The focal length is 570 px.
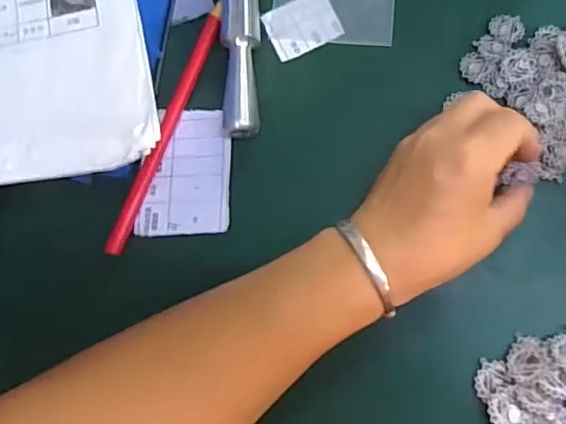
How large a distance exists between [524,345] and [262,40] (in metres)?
0.248

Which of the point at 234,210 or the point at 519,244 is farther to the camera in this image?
the point at 234,210

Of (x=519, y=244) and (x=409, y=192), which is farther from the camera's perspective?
(x=519, y=244)

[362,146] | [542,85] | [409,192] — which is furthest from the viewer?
[362,146]

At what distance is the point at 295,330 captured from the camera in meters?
0.272

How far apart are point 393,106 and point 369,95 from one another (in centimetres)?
1.7

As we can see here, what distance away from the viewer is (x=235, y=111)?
355mm

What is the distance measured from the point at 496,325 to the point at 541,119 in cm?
12.5

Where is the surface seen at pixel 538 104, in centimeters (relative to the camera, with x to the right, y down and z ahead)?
(15.6, -6.4, 31.9)

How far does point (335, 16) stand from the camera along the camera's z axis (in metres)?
0.369

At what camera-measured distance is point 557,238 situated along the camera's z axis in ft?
1.067

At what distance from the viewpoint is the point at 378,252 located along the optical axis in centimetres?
27.4

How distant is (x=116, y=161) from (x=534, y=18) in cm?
26.7

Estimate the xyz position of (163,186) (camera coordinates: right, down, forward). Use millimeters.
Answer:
(-68, -18, 375)

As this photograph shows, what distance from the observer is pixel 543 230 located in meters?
0.327

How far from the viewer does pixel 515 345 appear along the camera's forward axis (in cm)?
31.9

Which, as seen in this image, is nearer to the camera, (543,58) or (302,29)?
(543,58)

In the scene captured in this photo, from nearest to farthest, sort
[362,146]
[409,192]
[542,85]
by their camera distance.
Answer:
[409,192] < [542,85] < [362,146]

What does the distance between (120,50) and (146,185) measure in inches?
4.19

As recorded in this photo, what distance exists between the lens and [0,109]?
295 mm

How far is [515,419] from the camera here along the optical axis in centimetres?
30.4

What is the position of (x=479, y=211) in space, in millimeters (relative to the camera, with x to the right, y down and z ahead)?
(98, 0, 271)

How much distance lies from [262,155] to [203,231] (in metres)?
0.057
